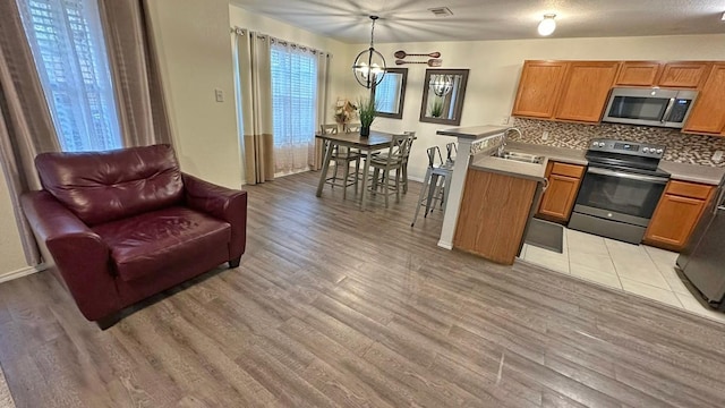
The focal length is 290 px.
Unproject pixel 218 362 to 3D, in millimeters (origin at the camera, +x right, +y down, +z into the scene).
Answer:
(-755, 826, 1523)

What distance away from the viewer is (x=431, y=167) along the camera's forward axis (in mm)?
3334

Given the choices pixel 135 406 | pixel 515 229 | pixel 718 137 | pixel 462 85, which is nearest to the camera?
pixel 135 406

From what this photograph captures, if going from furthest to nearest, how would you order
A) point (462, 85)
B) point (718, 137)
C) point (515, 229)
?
point (462, 85)
point (718, 137)
point (515, 229)

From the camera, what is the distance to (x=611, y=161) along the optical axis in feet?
11.3

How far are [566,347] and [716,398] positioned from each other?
68 centimetres

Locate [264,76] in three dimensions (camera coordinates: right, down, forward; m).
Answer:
(-1.40, -1.82, 4.17)

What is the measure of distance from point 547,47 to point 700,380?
3.82 meters

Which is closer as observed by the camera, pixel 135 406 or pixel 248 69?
pixel 135 406

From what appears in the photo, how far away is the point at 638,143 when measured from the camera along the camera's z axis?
350 cm

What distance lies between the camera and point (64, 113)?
6.81ft

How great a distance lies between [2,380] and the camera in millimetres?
1347

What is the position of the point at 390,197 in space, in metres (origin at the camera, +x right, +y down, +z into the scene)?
(0.42, -0.09, 4.38)

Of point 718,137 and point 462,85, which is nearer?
point 718,137

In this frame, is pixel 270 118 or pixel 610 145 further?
pixel 270 118

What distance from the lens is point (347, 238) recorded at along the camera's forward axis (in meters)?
3.00

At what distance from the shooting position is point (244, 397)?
4.46 ft

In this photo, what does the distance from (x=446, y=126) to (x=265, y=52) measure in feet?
9.80

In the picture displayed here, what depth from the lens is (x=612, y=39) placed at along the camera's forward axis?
3484mm

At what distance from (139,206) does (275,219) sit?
135 centimetres

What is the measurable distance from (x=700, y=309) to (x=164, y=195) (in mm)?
4295

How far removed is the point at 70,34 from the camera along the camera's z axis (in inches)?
79.3

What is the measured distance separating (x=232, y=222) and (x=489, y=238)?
2250 mm
